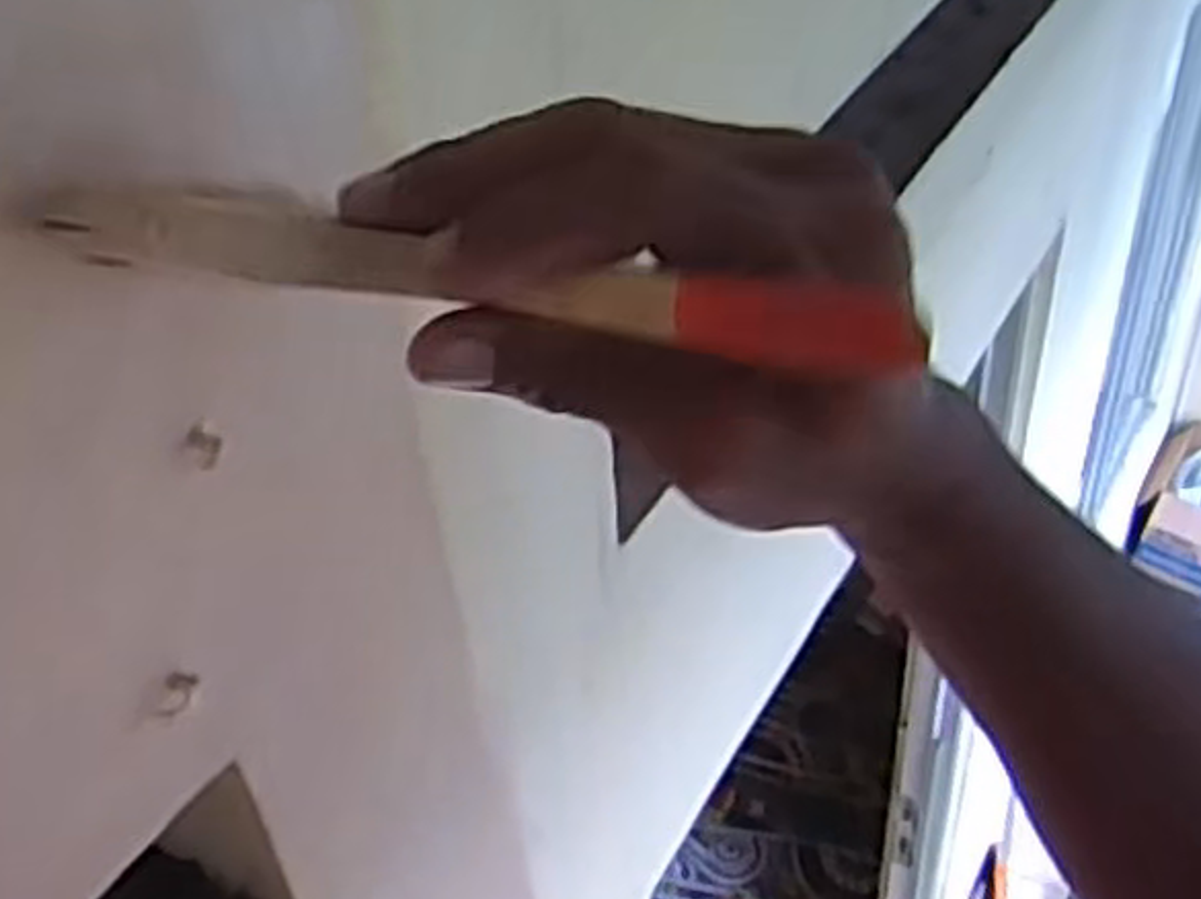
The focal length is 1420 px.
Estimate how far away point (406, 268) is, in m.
0.282
